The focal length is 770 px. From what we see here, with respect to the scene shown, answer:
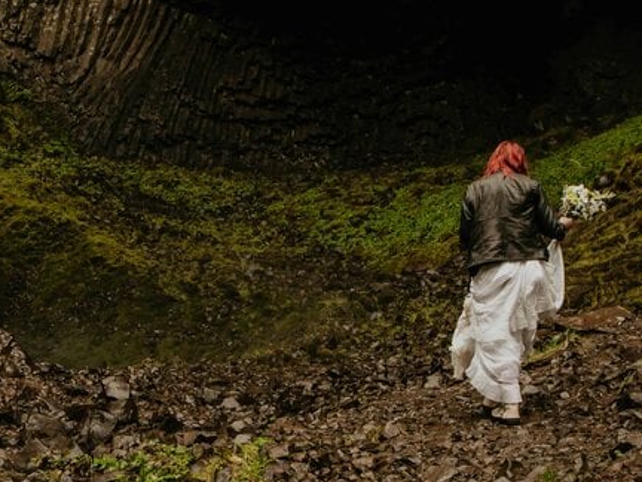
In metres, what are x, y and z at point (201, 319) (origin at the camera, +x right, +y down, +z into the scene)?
(-1.63, 1.06, 10.23)

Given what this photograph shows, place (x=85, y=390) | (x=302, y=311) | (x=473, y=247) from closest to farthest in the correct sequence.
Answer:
(x=473, y=247)
(x=85, y=390)
(x=302, y=311)

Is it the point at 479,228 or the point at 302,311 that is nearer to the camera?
the point at 479,228

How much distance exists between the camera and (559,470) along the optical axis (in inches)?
162

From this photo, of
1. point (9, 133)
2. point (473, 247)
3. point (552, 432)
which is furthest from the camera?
point (9, 133)

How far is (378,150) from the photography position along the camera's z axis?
59.6 ft

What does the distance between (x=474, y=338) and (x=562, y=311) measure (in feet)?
7.59

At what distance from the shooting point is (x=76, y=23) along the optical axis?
17.2m

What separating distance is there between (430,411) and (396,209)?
886cm

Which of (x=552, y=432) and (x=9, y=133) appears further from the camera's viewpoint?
(x=9, y=133)

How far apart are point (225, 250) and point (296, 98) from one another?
632 centimetres

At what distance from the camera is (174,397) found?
286 inches

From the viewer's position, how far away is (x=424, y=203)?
1449cm

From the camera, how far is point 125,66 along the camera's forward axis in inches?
681

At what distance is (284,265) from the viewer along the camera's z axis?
41.6 feet

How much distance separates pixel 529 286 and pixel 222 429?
260 cm

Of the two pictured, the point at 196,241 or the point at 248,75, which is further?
the point at 248,75

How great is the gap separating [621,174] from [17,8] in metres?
13.3

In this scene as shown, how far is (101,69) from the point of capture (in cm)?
1723

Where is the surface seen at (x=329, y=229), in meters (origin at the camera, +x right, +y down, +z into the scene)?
(0.10, -0.18, 14.40)

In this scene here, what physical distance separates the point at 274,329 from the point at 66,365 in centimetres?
275

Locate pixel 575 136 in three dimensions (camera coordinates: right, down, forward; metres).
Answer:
(4.56, -1.87, 15.32)

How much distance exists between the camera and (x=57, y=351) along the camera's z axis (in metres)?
9.30
